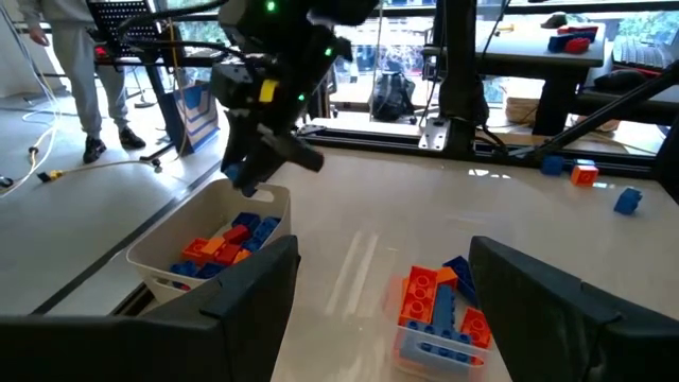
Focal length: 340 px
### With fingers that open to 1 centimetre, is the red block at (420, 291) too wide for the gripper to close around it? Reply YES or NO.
YES

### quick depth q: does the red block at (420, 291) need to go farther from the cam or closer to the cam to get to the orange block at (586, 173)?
farther

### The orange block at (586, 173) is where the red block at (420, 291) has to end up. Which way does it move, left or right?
right

